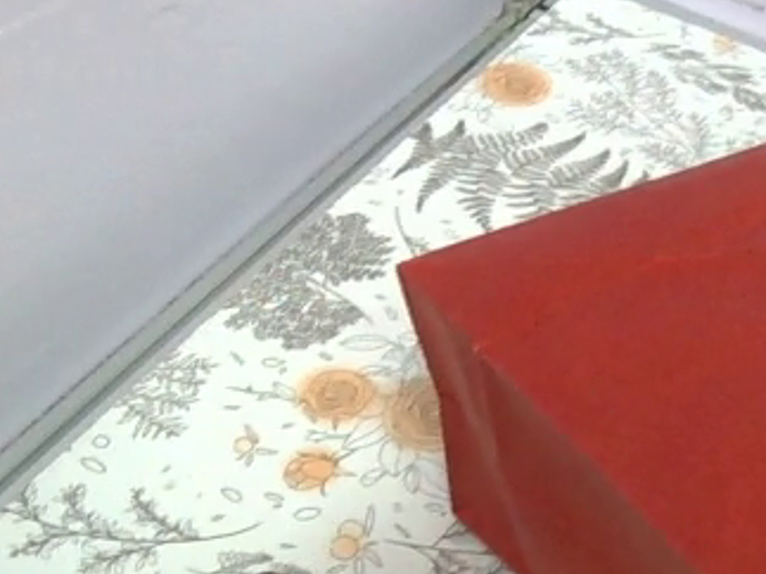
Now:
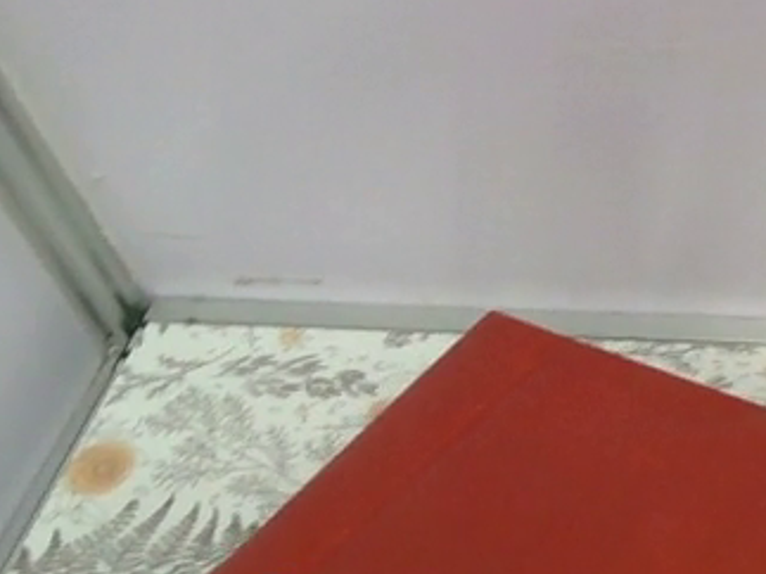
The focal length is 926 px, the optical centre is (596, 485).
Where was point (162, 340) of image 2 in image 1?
[592, 1]
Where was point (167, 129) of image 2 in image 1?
out of view
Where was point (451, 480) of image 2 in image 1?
out of view
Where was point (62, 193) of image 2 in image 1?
out of view
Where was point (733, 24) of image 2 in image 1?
out of view
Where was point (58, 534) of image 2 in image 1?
[462, 124]
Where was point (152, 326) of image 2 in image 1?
out of view
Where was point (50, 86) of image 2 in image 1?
out of view
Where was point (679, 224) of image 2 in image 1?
out of view
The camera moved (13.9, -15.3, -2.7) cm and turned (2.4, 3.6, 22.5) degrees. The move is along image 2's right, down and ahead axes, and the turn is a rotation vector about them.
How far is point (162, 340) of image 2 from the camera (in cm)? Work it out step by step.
Match in image 1: (592, 1)
Lens distortion: small
Without the rotation = (592, 1) rotated by (-2.4, -3.6, -22.5) degrees = (360, 93)
Parallax in y = 93 - 340 = -247 px
Pixels from centre = 93 - 485 = -392 px
Depth = (focal length · move down - pixels from centre · move ahead) / parallax = (926 · (-15.3) - (-392) · (-2.7)) / (-247) = (-14167.8 - 1058.4) / (-247) = -15226.2 / (-247) = 61.6 cm
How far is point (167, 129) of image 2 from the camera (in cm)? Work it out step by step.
Match in image 1: out of view, so can't triangulate
Estimated depth ≈ 53.7 cm
